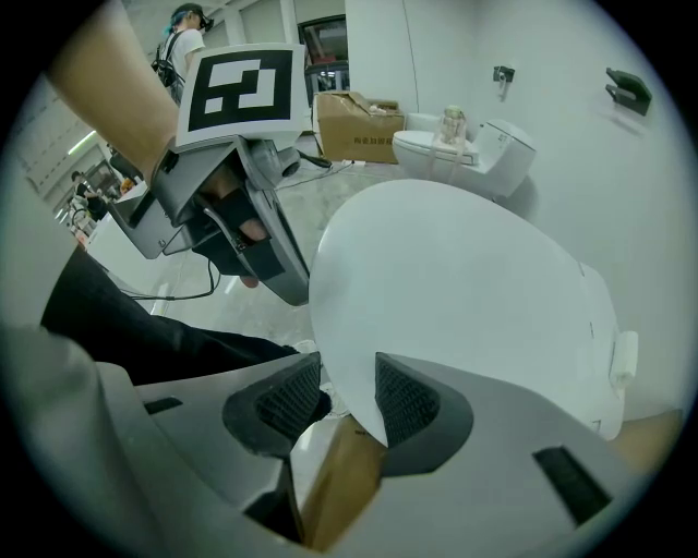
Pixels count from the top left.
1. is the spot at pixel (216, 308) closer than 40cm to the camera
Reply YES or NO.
NO
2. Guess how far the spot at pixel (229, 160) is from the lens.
about 6.6cm
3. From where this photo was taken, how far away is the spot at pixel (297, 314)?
about 67.3cm
